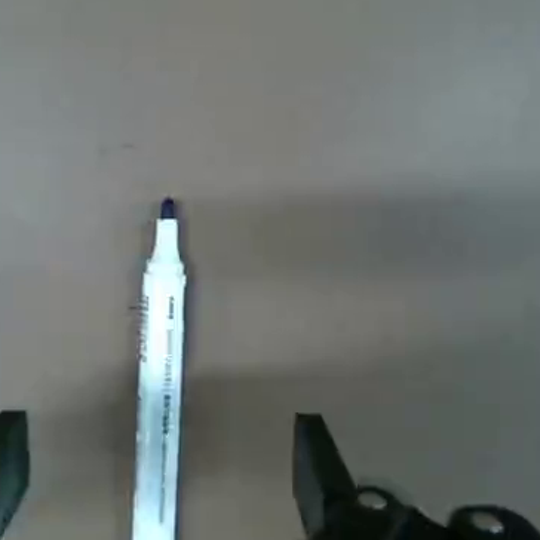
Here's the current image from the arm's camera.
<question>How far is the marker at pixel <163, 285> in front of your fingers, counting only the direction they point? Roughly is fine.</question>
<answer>5 cm</answer>
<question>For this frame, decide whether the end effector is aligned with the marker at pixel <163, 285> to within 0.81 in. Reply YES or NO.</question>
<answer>NO</answer>
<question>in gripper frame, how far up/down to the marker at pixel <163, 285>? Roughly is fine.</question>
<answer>up by 3 cm</answer>
